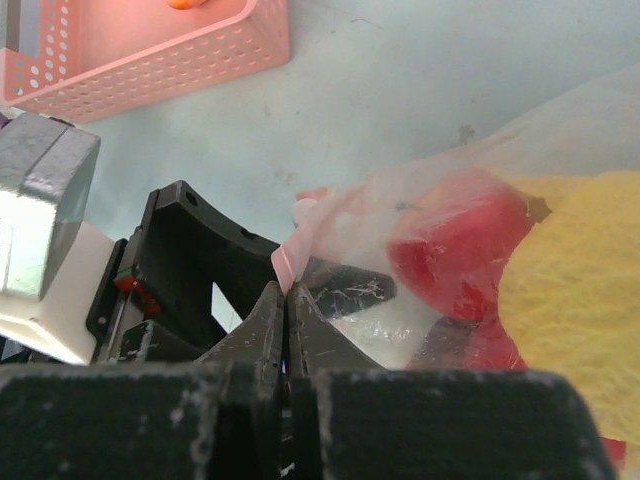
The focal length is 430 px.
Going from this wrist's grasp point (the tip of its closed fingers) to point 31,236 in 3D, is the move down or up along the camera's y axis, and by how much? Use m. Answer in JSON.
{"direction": "up", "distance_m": 0.019}

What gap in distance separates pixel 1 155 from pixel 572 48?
338mm

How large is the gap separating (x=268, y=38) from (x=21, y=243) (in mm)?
282

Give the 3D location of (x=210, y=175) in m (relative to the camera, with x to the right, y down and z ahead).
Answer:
(-0.103, -0.060, 0.397)

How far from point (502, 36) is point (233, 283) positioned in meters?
0.267

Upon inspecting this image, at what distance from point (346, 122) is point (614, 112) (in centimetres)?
18.0

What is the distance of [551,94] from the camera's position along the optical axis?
0.995 feet

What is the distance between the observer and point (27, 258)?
0.114 m

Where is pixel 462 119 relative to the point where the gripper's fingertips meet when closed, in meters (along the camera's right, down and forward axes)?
(0.116, -0.106, 0.174)

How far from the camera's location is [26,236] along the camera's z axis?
0.361ft

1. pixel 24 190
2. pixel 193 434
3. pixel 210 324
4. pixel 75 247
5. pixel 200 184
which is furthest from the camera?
pixel 200 184

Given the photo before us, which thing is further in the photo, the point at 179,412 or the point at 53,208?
the point at 53,208

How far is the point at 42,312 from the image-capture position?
0.123 meters

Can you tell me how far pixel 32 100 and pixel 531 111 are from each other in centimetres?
42.7

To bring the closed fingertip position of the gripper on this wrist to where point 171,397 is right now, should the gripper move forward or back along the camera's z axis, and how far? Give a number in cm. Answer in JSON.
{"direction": "back", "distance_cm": 11.6}

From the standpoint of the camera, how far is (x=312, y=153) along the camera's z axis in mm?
362

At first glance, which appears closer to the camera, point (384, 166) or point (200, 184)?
point (384, 166)

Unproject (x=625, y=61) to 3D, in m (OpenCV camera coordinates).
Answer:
(0.196, -0.115, 0.290)

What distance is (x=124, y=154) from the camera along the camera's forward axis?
0.440 m

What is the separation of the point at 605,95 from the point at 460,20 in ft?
0.374

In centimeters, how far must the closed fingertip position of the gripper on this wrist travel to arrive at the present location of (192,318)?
4.9

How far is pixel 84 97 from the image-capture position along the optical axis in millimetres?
392

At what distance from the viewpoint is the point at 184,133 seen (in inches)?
16.27

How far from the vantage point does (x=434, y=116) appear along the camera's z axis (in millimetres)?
330

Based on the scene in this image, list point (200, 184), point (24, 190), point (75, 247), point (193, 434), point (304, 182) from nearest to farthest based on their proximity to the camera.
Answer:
point (193, 434) → point (24, 190) → point (75, 247) → point (304, 182) → point (200, 184)

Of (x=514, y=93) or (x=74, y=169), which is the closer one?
(x=74, y=169)

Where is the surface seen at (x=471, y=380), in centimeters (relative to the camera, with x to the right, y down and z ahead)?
(1.2, 1.1, 3.5)
